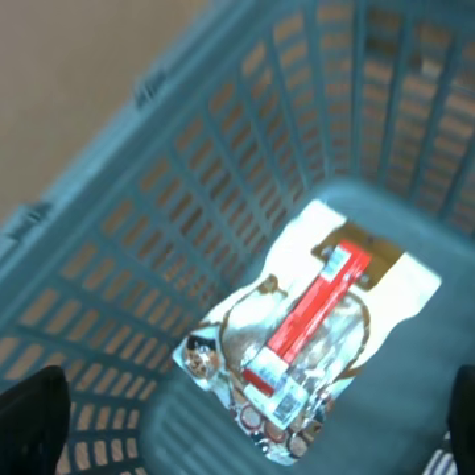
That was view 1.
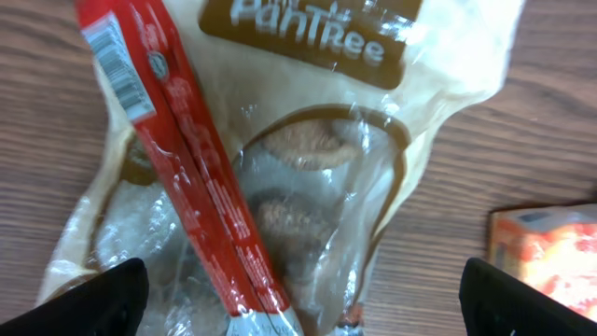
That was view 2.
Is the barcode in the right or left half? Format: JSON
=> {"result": "left"}
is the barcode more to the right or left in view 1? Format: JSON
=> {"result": "right"}
